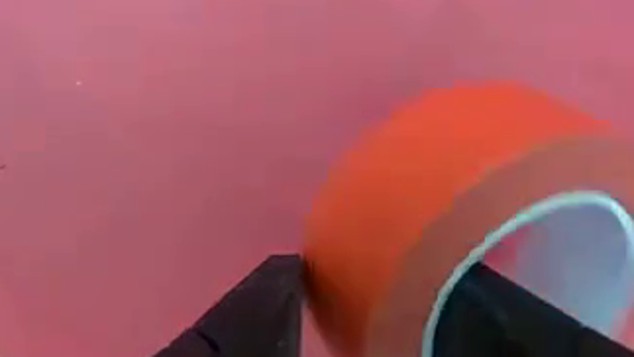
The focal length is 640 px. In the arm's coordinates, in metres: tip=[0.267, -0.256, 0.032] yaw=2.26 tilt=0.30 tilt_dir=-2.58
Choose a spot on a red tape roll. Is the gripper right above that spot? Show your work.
Red tape roll: pixel (456, 230)
Spot straight below the gripper: (359, 272)
Gap right in the image ≈ 0.011 m
Gap up in the image ≈ 0.010 m
Image right, in the arm's axes = (cos(yaw), sin(yaw)) = (cos(2.26), sin(2.26)) = (-0.636, 0.772)
Image up, in the arm's axes = (-sin(yaw), cos(yaw)) = (-0.772, -0.636)
Move = gap right * image right + gap up * image up = 0.011 * (-0.636, 0.772) + 0.010 * (-0.772, -0.636) = (-0.015, 0.002) m
New position = tip + move = (0.267, -0.256) + (-0.015, 0.002) = (0.252, -0.254) m
Length of the move = sqrt((-0.015)^2 + 0.002^2) = 0.015 m
Lined up (within 0.02 m)? 0.015 < 0.02, so yes
